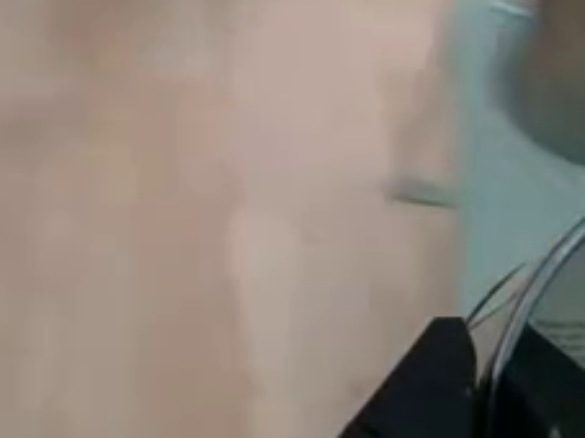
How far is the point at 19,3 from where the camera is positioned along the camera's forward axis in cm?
49.7

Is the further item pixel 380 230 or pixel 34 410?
pixel 380 230

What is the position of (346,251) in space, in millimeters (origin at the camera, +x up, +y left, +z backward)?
(-16, -29, -425)

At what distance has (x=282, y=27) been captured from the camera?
50.7cm

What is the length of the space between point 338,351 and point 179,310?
7.7 centimetres

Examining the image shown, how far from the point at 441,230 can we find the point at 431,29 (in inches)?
5.93

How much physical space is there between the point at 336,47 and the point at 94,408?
0.253 meters

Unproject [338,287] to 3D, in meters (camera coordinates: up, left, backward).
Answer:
(-0.034, -0.024, -0.413)

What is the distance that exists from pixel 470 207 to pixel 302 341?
5.45 inches

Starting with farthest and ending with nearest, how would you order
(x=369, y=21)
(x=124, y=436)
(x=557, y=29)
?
1. (x=369, y=21)
2. (x=124, y=436)
3. (x=557, y=29)

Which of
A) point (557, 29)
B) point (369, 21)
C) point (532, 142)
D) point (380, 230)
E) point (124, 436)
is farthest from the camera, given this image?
point (369, 21)

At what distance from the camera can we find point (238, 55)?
0.492m

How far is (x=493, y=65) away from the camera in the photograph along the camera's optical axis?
323 millimetres

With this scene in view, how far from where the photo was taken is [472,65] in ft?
1.059

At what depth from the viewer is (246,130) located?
0.461 meters

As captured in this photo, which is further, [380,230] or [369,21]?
[369,21]

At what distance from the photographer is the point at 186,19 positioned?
0.503m

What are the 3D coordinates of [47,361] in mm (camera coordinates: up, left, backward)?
(-63, 106, -381)

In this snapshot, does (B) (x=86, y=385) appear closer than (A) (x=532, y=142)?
No

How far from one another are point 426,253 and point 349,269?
43mm

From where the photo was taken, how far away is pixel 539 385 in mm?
81

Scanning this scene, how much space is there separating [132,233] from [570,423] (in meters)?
0.363

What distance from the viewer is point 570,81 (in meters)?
0.276
